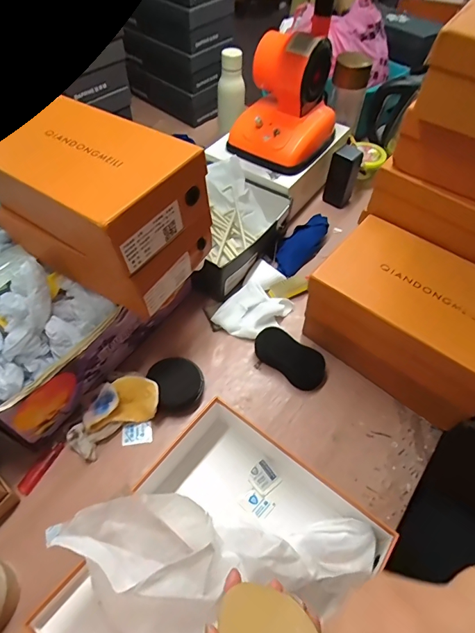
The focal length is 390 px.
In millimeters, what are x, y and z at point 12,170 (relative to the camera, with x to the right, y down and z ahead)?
(-280, -182, 491)

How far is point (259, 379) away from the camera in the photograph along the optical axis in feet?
2.237

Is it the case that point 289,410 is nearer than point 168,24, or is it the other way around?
point 289,410

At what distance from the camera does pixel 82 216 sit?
438 millimetres

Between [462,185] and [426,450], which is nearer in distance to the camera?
[462,185]

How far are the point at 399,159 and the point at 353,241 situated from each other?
130 millimetres

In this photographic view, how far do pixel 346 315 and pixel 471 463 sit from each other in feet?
2.994

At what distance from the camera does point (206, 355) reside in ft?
2.342

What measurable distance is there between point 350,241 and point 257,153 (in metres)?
0.345

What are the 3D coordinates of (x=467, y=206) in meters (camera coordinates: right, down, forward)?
(0.317, -0.152, 0.544)

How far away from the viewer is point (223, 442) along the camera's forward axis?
0.600 m

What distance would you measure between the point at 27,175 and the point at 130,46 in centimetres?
81.5

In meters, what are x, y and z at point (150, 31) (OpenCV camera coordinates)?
(-0.223, -0.730, 1.009)

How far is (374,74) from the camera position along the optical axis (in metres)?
0.976

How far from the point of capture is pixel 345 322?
1.975 ft

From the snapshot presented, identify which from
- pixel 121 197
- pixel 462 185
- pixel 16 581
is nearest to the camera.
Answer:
pixel 121 197

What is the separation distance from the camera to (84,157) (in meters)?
0.500

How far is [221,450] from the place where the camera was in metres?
0.593

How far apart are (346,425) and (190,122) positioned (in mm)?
924

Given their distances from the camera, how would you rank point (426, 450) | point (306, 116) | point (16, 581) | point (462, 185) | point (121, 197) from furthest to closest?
point (306, 116), point (426, 450), point (462, 185), point (16, 581), point (121, 197)

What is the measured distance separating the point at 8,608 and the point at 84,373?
0.296 m

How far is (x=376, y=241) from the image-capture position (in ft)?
1.972
